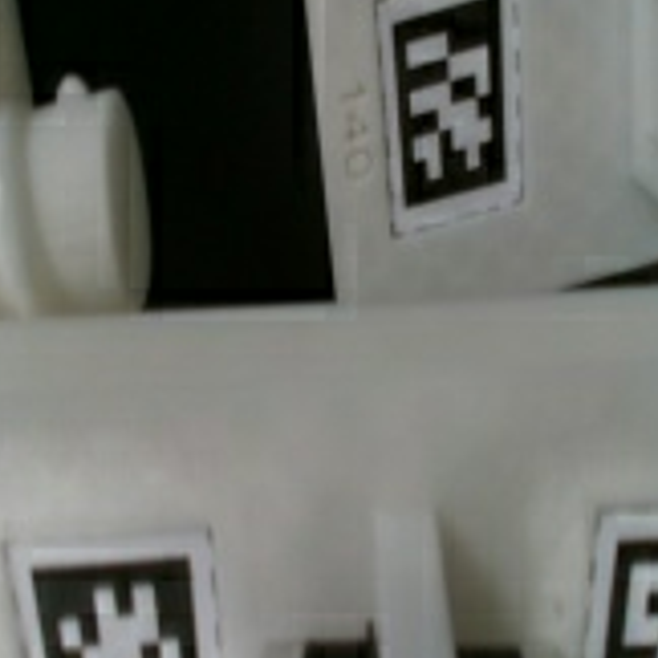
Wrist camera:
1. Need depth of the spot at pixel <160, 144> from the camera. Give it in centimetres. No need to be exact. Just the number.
13
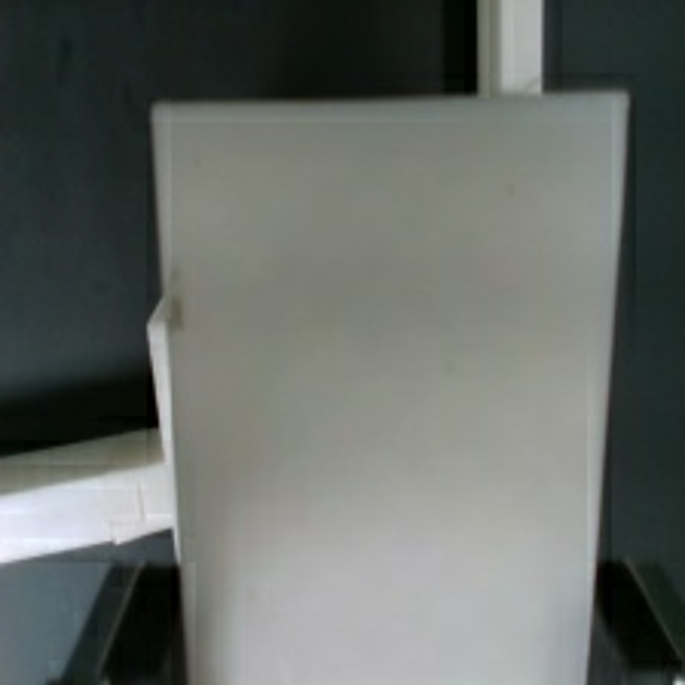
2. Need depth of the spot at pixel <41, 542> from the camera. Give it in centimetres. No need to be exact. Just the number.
23
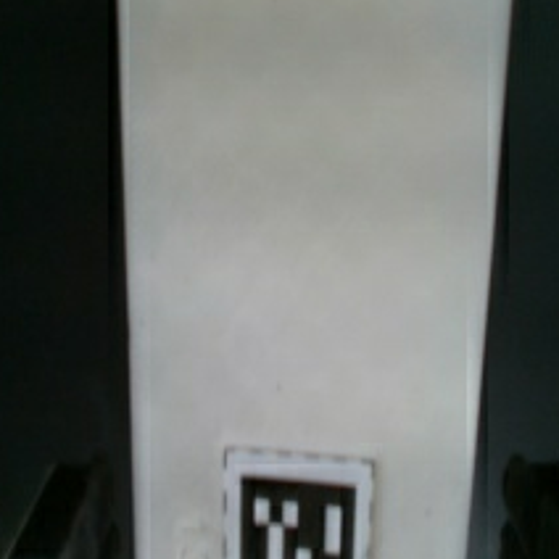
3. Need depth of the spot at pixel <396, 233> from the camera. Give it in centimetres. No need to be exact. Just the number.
19
